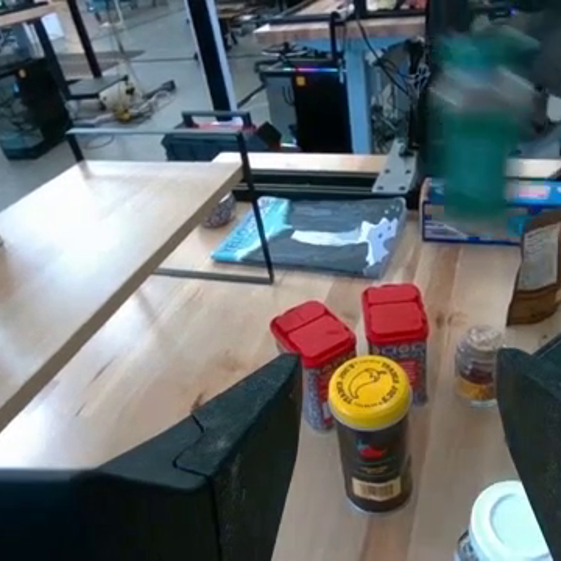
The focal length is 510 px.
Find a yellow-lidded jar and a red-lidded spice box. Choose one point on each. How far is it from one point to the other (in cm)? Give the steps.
Yellow-lidded jar: pixel (370, 384), depth ≈ 30.2 cm
Red-lidded spice box: pixel (395, 317), depth ≈ 39.0 cm
Difference across the image ≈ 4.1 cm
Depth difference = 39.0 - 30.2 = 8.8 cm
Distance = √(difference across the image² + depth difference²) = √(4.1² + 8.8²) = 9.7 cm
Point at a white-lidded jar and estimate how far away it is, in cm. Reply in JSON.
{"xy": [502, 538], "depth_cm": 22.3}
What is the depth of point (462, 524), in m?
0.338
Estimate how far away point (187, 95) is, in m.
4.025
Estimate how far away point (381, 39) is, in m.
2.142
